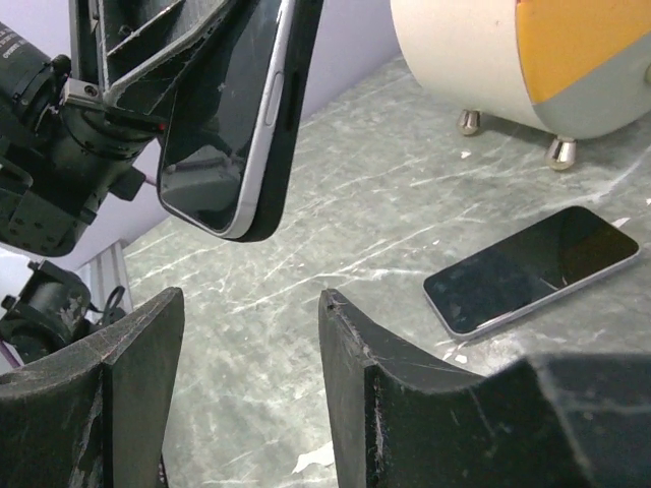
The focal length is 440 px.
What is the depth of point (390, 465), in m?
0.064
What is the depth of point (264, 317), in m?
0.463
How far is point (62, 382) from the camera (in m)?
0.069
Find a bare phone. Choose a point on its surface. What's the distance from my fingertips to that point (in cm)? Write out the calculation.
Where the fingertips would meet: at (251, 297), depth ≈ 14.9 cm
Bare phone: at (570, 249), depth ≈ 34.1 cm
Forward = object depth - fingertip depth = 34.1 - 14.9 = 19.2 cm
Right of the fingertips ≈ 24.1 cm
Down from the fingertips ≈ -1.3 cm
Total distance = √(forward² + right² + down²) = √(19.2² + 24.1² + (-1.3)²) = 30.8 cm
